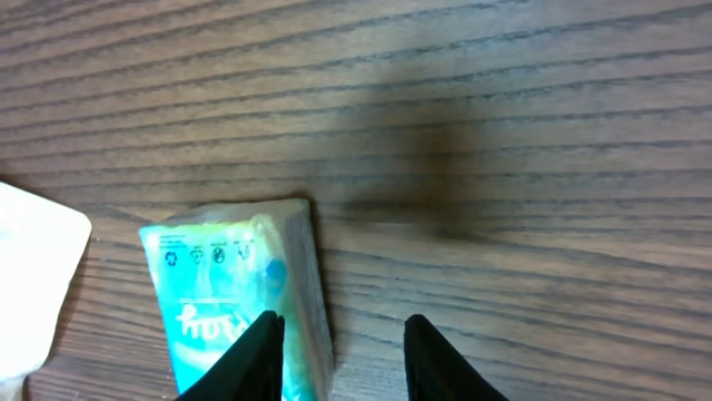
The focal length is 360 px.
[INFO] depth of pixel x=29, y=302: 0.146 meters
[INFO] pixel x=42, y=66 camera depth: 0.139 meters
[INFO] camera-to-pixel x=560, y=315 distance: 0.118 meters
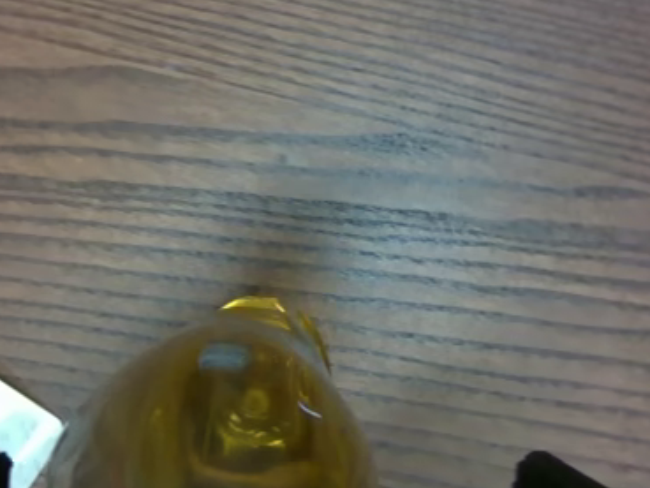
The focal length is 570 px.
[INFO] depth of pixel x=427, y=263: 0.196 meters
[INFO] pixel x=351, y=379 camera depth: 0.192 meters
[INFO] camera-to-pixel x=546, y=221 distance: 0.199 meters
